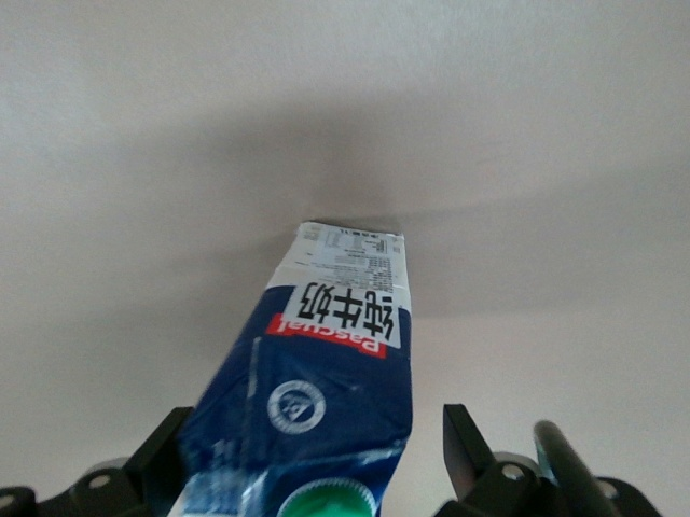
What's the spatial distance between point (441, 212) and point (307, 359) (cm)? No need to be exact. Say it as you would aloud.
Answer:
Seventeen centimetres
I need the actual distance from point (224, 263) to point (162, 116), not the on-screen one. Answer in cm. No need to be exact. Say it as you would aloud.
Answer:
Eleven centimetres
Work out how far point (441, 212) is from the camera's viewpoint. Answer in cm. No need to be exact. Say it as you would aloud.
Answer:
Twenty-nine centimetres
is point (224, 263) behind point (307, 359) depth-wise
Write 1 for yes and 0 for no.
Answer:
1
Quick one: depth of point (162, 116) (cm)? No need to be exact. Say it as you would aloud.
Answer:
Twenty-seven centimetres
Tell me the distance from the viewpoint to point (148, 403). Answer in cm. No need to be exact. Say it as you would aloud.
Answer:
Thirty-eight centimetres
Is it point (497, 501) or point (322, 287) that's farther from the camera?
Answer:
Point (322, 287)
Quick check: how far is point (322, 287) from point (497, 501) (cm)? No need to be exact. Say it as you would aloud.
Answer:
Thirteen centimetres
